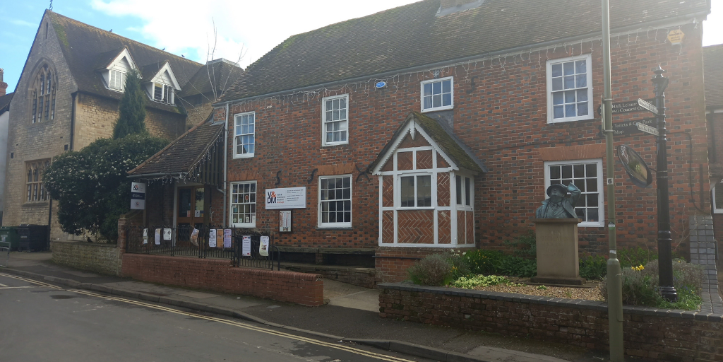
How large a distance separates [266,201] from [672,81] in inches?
496

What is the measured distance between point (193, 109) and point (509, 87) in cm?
2192

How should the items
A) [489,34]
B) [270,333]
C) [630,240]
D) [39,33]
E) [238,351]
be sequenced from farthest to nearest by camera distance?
[39,33]
[489,34]
[630,240]
[270,333]
[238,351]

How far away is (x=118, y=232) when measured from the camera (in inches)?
683

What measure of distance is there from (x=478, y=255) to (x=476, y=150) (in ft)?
10.3

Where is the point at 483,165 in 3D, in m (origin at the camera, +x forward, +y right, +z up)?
(13.23, 3.34, 0.42)

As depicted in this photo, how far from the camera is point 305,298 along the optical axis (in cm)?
1126

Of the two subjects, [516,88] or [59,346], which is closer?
[59,346]

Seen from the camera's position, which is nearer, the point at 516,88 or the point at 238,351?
the point at 238,351

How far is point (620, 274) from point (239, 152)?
14.5 meters

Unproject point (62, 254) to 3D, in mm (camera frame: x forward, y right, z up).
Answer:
(19156, -11855, -2897)

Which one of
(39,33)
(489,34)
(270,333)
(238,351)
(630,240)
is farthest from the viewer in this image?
(39,33)

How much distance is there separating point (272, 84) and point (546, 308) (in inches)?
524

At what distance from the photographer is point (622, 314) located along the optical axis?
6.74 metres

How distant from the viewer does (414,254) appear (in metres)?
12.5

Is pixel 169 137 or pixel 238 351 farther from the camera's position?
pixel 169 137

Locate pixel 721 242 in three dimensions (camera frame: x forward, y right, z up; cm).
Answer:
(1775, 1324, -224)

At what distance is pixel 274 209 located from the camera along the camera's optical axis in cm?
1714

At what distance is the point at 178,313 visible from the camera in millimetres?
10766

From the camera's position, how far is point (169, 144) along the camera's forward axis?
19.6 metres

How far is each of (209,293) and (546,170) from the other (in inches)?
373

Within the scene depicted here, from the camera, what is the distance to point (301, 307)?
11.1 m

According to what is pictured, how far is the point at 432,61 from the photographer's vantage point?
1426 cm
